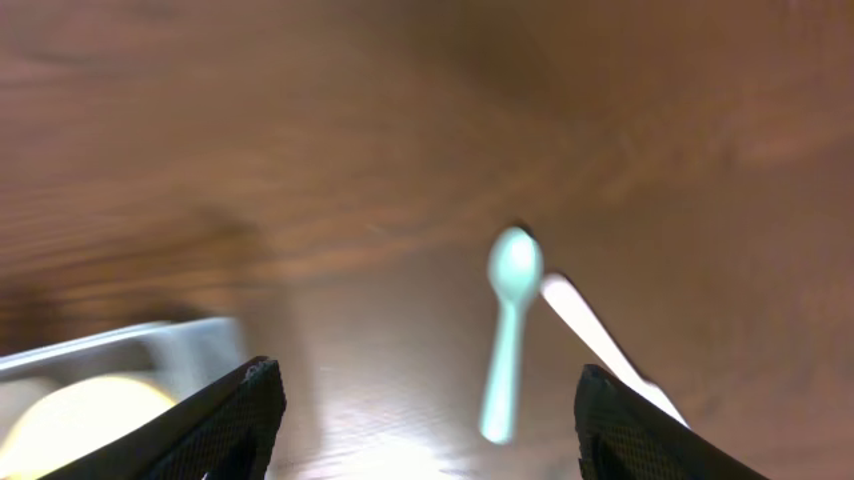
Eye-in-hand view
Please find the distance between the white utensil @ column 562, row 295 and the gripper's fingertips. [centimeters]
24.9 cm
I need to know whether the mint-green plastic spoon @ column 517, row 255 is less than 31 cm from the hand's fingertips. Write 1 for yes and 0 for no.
1
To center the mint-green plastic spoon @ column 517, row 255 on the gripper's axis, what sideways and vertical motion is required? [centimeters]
6.8 cm to the right, 7.4 cm down
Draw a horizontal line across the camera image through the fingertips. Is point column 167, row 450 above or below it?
below
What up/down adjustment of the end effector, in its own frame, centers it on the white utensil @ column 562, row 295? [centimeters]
10.0 cm down
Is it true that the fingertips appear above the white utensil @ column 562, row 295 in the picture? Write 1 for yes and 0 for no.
0
